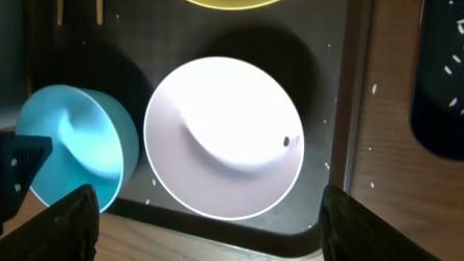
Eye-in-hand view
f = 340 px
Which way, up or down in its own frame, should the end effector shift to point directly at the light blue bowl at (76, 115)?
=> Down.
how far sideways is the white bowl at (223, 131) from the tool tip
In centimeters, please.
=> 1.4 cm right.
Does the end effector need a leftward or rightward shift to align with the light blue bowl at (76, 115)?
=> Left.
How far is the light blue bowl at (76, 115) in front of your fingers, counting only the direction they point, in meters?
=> 0.226 m.
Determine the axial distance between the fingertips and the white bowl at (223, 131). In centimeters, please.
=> 17.7 cm.
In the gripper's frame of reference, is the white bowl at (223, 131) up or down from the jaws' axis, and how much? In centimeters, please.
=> 7.9 cm down.
